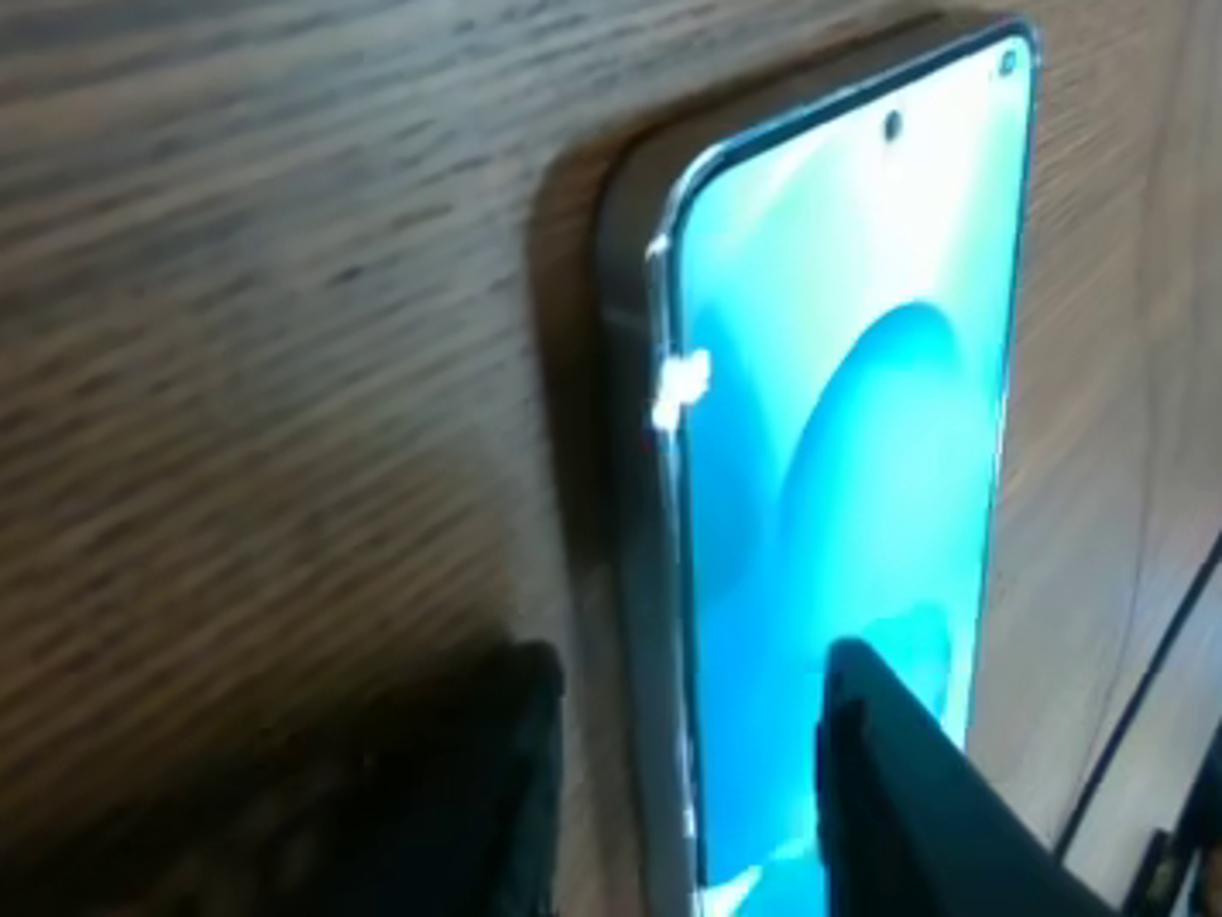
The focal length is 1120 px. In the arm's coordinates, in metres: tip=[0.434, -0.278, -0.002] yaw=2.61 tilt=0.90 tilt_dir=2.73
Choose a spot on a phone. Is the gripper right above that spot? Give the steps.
Phone: at (849, 475)
Spot straight below the gripper: (640, 674)
Offset right in the image ≈ 0.032 m
Offset up in the image ≈ 0.007 m
Image right, in the arm's axes = (cos(yaw), sin(yaw)) = (cos(2.61), sin(2.61)) = (-0.862, 0.507)
Image up, in the arm's axes = (-sin(yaw), cos(yaw)) = (-0.507, -0.862)
Move = offset right · image right + offset up · image up = 0.032 · (-0.862, 0.507) + 0.007 · (-0.507, -0.862) = (-0.031, 0.010) m
New position = tip + move = (0.434, -0.278) + (-0.031, 0.010) = (0.403, -0.268) m
Distance to move = √((-0.031)² + 0.010²) = 0.033 m
Lined up (within 0.02 m)? 0.033 ≥ 0.02, so no
